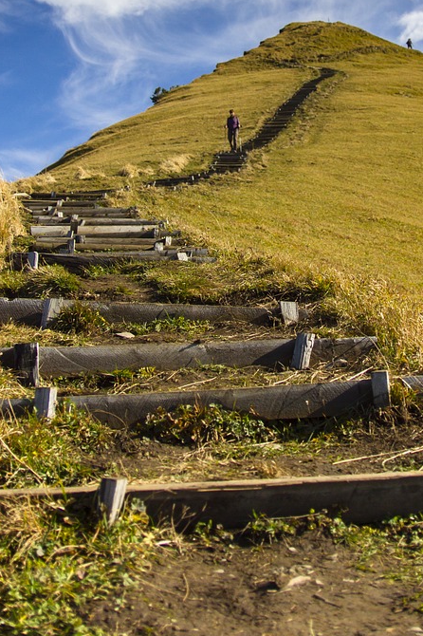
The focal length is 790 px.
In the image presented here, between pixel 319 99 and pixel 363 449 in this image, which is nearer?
pixel 363 449

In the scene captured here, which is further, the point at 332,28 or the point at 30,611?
the point at 332,28

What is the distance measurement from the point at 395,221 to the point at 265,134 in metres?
14.8

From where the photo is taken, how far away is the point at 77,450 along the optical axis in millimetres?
4671

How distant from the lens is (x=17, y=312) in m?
7.03

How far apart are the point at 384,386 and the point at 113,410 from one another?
5.84 feet

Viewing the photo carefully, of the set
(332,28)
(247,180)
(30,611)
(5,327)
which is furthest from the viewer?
(332,28)

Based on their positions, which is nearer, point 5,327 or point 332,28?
point 5,327

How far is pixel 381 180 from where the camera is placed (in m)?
23.4

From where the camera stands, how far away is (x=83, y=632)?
3.07 m

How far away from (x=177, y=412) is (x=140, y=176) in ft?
59.1

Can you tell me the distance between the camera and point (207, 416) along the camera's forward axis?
503 cm

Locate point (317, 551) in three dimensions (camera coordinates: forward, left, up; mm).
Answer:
(3852, -487, -1063)

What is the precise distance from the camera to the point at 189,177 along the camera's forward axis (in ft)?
75.0

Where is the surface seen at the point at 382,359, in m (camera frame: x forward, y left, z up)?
(5.98, -1.27, -0.29)

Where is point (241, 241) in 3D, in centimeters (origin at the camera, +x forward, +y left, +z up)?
(1187, -45, 116)

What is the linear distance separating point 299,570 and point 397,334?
3.02 meters

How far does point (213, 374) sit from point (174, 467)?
145cm

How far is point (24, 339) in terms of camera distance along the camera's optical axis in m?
6.49

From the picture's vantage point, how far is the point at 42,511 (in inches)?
150

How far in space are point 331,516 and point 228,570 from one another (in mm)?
702

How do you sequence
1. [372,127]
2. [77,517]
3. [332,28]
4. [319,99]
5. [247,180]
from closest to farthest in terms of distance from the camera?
1. [77,517]
2. [247,180]
3. [372,127]
4. [319,99]
5. [332,28]

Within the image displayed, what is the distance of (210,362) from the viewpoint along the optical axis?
20.0ft
